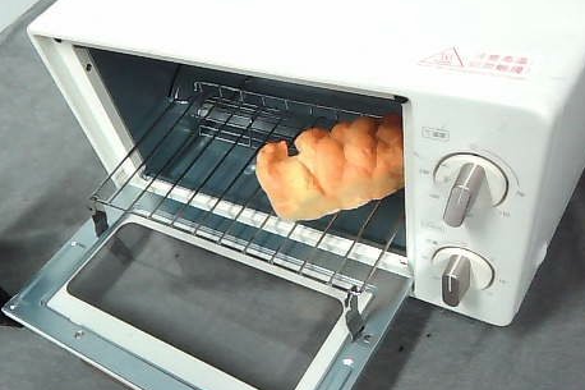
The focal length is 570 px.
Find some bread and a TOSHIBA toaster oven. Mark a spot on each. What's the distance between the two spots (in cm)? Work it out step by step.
Bread: pixel (346, 165), depth: about 38.3 cm
TOSHIBA toaster oven: pixel (193, 293), depth: about 50.2 cm
Offset in the image plane: about 14.0 cm
Depth offset = 50.2 - 38.3 = 11.9 cm
Total distance = sqrt(offset in the image plane^2 + depth offset^2) = sqrt(14.0^2 + 11.9^2) = 18.4 cm
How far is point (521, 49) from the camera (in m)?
0.27
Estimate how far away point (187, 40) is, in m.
0.35
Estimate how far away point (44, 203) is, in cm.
62.6
